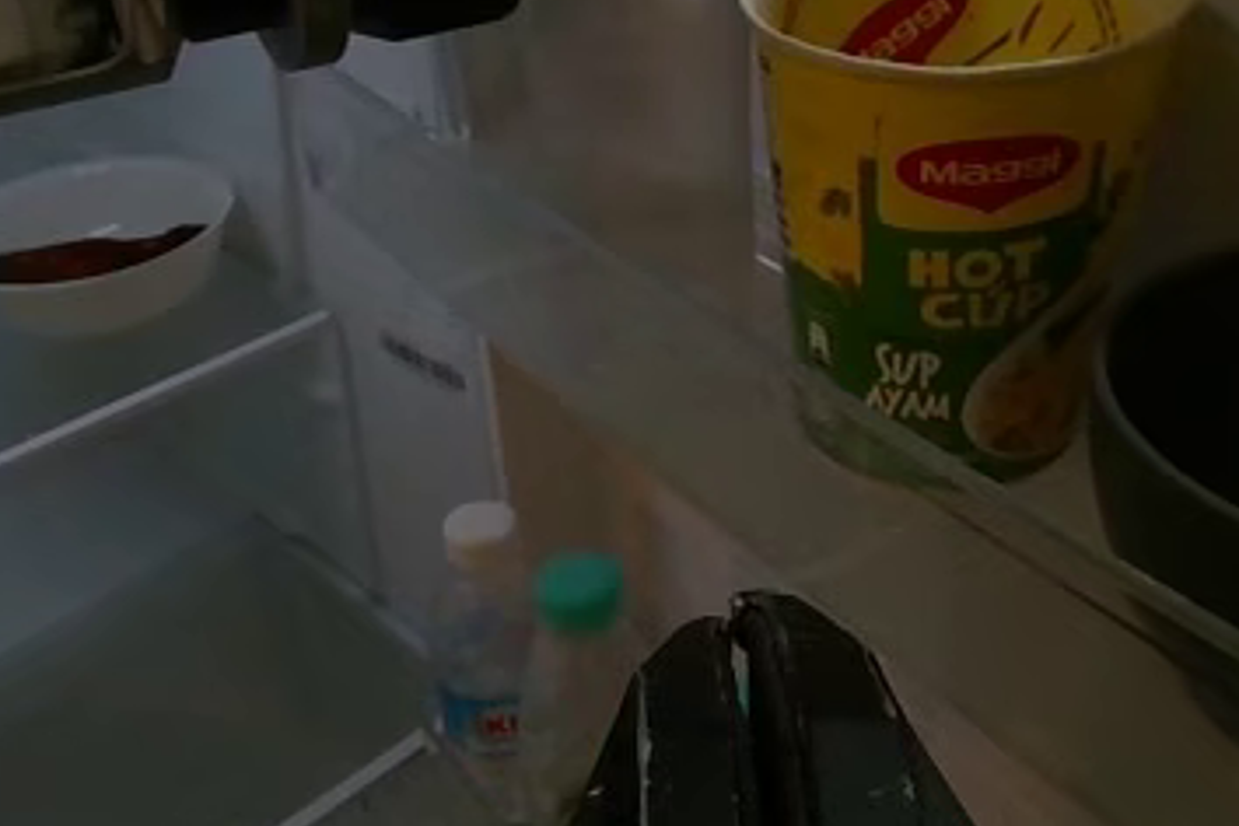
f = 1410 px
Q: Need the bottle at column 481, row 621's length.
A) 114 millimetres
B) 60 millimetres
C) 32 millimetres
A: A)
